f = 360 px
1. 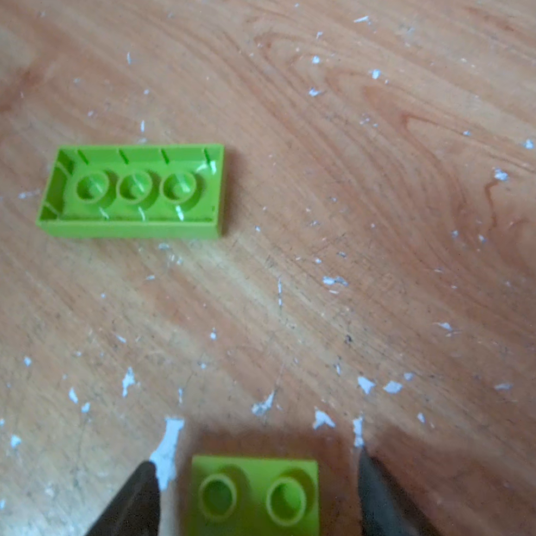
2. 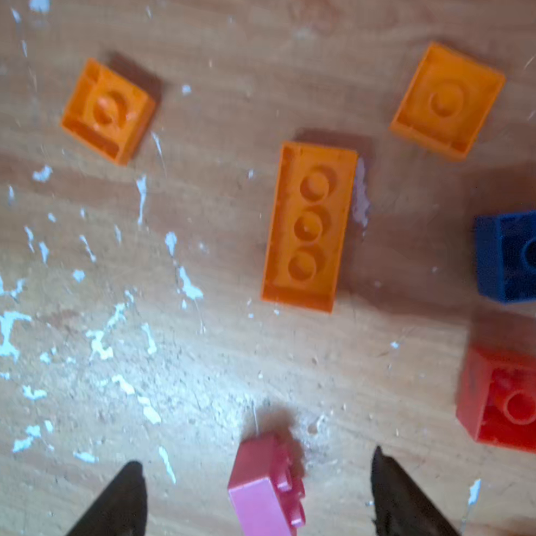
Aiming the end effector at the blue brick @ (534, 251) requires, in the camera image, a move up.
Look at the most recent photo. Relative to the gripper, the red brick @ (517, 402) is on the right.
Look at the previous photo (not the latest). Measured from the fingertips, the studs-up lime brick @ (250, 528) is 0.012 meters away.
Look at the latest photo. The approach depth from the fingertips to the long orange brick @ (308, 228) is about 0.088 meters.
